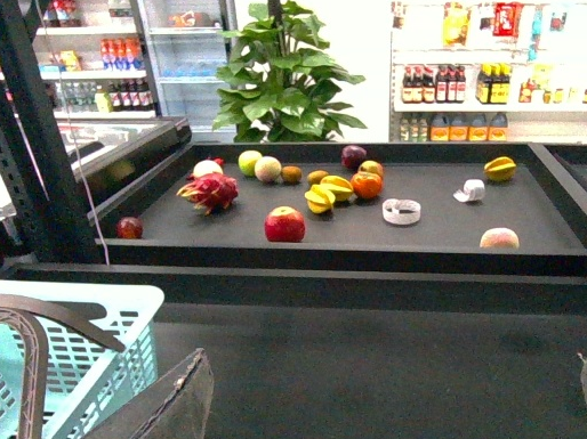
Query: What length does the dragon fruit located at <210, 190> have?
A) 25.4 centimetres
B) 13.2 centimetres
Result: B) 13.2 centimetres
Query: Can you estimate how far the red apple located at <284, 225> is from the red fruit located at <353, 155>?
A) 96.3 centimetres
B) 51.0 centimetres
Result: B) 51.0 centimetres
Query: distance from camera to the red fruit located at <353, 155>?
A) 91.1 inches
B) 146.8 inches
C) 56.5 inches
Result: C) 56.5 inches
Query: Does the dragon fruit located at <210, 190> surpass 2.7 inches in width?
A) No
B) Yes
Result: B) Yes
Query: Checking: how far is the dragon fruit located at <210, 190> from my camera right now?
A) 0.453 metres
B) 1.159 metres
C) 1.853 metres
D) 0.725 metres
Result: B) 1.159 metres
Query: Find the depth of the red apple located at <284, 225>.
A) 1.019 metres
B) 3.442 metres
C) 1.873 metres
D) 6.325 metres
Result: A) 1.019 metres
